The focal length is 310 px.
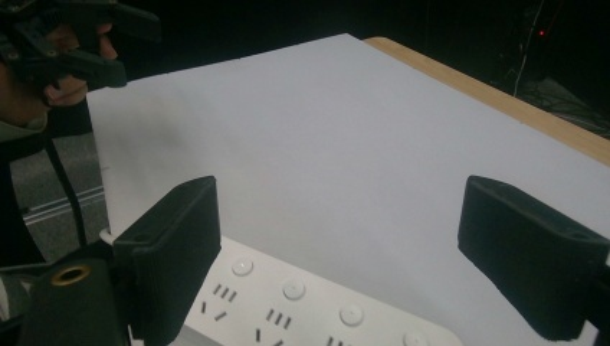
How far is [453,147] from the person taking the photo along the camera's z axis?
1.297 feet

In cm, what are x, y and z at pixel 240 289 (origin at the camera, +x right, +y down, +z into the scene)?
(-4.5, 8.2, 21.9)

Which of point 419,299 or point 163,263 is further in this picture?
point 419,299

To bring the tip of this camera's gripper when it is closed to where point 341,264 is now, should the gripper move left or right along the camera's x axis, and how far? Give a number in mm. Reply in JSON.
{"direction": "right", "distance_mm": 23}

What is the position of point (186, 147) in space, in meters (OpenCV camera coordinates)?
(-0.146, -0.031, 0.385)

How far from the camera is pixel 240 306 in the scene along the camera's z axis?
0.210 m

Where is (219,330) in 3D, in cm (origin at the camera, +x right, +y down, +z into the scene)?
(-5.4, 10.0, 19.8)

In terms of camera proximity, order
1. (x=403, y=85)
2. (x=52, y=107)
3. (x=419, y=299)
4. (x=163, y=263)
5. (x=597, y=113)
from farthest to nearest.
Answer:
(x=597, y=113)
(x=403, y=85)
(x=52, y=107)
(x=419, y=299)
(x=163, y=263)

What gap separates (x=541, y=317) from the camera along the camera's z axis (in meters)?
0.070

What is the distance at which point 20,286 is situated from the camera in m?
0.274

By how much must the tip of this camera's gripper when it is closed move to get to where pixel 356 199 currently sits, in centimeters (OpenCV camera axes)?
(4.5, 2.2, 21.5)

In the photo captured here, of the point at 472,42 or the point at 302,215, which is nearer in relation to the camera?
the point at 302,215

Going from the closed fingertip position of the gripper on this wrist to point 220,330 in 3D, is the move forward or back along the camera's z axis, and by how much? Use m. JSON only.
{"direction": "forward", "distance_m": 0.086}

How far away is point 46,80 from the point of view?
0.306 m

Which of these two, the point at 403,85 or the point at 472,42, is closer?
the point at 403,85

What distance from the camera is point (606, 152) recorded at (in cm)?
41.4

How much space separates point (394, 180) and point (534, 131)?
0.231m

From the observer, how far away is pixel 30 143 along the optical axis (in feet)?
1.195

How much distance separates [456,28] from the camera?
1.980 metres

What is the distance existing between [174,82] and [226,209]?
0.303 metres

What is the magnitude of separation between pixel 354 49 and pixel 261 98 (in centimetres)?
26.6

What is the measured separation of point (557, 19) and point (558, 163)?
200.3 centimetres

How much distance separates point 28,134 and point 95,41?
0.143 m

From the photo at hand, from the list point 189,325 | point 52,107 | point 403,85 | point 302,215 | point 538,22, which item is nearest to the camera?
point 189,325

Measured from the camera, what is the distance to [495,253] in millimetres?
83

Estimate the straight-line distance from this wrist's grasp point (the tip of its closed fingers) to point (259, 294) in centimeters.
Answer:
13.6

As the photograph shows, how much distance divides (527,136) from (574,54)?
6.223 feet
